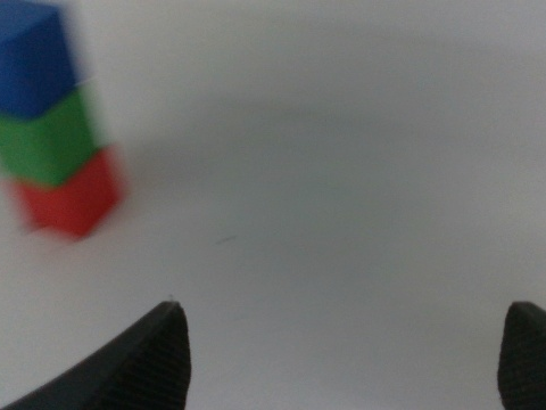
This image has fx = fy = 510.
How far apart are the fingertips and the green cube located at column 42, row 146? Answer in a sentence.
Distance from the claw tips to the green cube located at column 42, row 146 is estimated at 27.3 cm.
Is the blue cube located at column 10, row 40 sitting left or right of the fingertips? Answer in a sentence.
With respect to the fingers, the blue cube located at column 10, row 40 is located on the left.
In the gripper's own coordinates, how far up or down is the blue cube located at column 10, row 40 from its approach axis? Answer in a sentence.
In the wrist camera image, the vertical offset of the blue cube located at column 10, row 40 from the gripper's pointing line is 6.0 cm up.
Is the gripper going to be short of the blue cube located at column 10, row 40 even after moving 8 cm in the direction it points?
Yes.
